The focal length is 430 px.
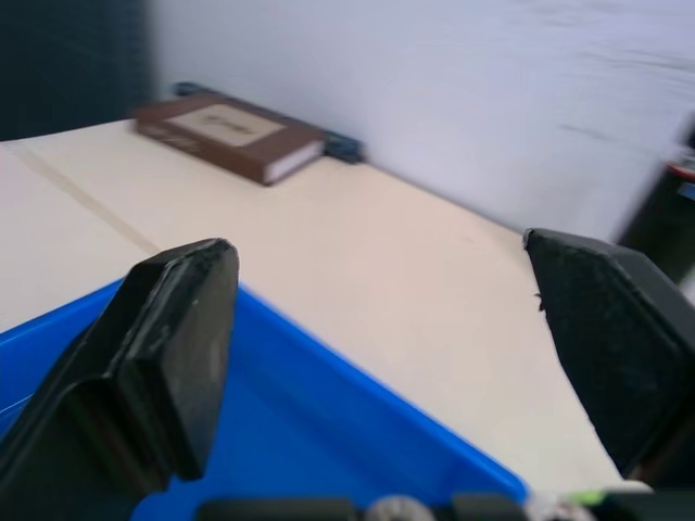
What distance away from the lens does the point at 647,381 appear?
6.2cm

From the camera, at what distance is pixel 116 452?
6.2cm

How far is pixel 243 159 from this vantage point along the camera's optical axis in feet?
1.92

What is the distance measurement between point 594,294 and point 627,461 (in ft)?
0.09

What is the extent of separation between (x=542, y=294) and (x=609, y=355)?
25 millimetres

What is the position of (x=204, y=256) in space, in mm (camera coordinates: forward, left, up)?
(79, 26, 0)

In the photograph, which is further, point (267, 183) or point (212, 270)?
point (267, 183)

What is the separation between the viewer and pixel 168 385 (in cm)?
6.2

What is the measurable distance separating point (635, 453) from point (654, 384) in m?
0.01

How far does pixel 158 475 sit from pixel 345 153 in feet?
2.19

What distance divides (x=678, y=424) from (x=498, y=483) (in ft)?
0.56

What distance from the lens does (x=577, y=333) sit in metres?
0.08

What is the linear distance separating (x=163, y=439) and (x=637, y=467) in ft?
0.24

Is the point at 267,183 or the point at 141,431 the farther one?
the point at 267,183

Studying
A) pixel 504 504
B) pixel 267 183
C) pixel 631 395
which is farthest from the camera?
pixel 267 183

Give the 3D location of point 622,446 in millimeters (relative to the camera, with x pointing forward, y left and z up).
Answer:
(68, -44, -30)

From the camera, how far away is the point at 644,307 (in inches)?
2.47

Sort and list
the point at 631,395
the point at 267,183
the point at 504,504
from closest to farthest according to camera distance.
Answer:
the point at 504,504, the point at 631,395, the point at 267,183

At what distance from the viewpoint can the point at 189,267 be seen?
7.4 centimetres

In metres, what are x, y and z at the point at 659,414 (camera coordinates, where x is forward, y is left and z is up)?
(0.061, -0.045, -0.023)

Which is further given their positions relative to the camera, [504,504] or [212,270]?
[212,270]

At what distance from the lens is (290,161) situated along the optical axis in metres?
0.62

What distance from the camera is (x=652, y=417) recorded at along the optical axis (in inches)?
2.46
